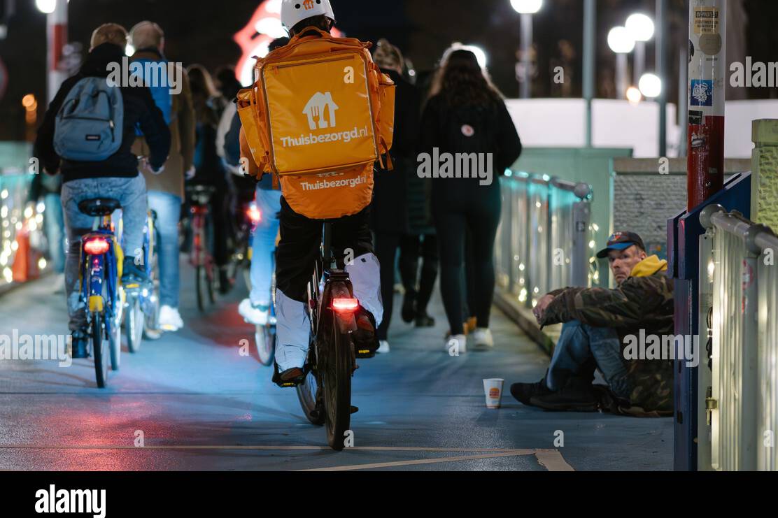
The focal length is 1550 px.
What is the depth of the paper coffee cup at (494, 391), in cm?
821.9
